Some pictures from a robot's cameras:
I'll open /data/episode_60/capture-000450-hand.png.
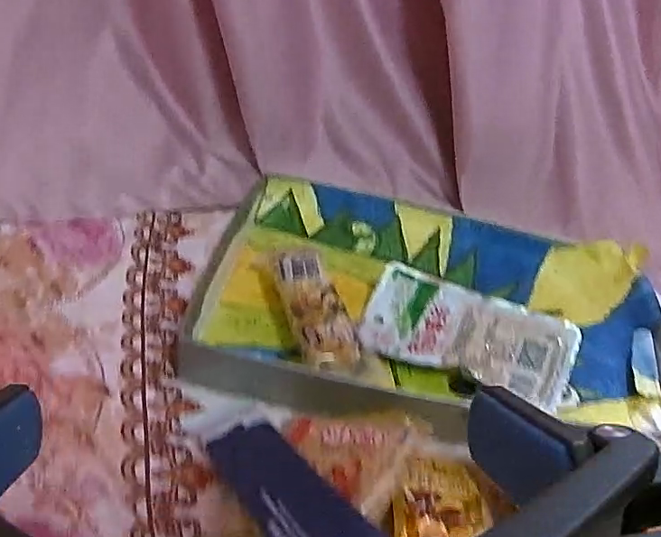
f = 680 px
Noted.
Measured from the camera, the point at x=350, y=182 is 69.0 centimeters away.
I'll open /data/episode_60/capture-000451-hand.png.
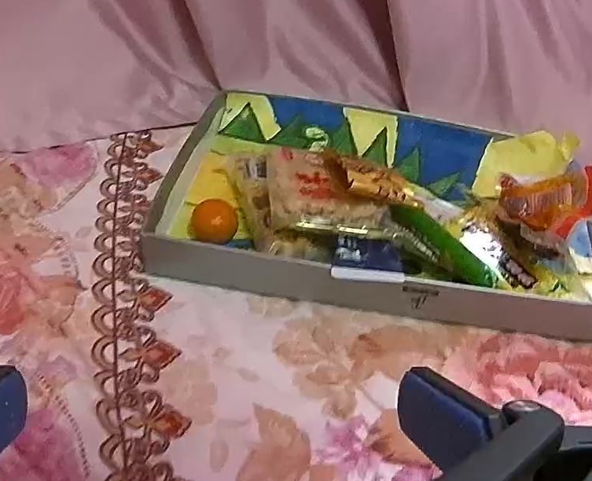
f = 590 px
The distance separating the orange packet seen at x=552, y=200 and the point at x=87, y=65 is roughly 47.3 centimeters.
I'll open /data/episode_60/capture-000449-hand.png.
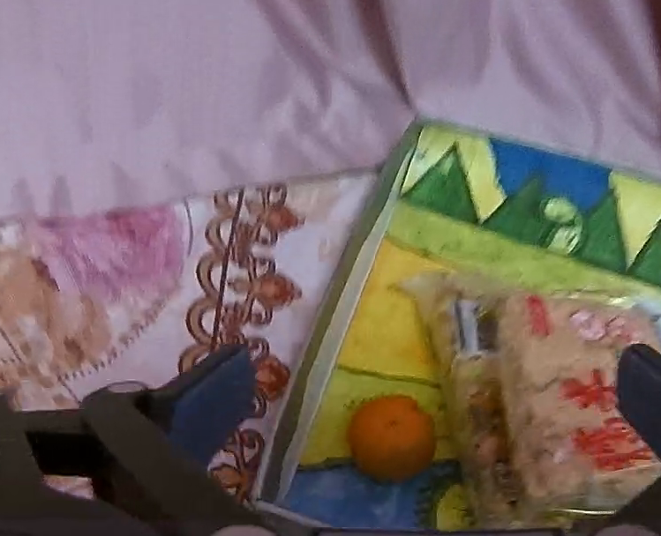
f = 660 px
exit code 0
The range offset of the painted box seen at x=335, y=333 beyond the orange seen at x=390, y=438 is 4.8 centimeters.
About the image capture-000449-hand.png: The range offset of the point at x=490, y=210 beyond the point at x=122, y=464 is 27.9 centimeters.
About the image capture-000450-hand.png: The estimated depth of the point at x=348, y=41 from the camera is 63.9 centimeters.
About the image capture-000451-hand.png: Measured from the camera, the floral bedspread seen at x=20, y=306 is 33.2 centimeters away.
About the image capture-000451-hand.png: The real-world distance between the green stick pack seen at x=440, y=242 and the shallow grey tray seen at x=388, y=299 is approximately 6.3 centimeters.
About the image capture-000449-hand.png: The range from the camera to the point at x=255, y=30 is 42.0 centimeters.
